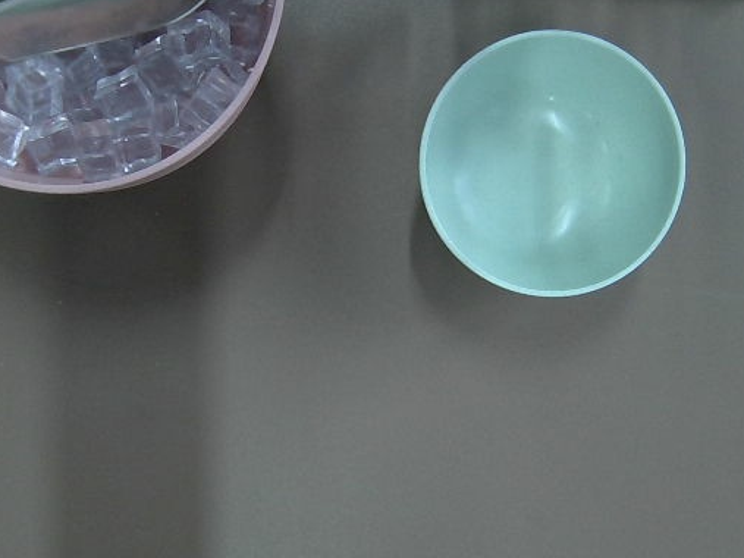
will need to grip the mint-green bowl, how wide is it
Answer in cm. A rough figure will do. Digits only.
14

How far is the mint-green bowl from me, looking through this camera, in cm? A rough figure will do. Digits only.
40

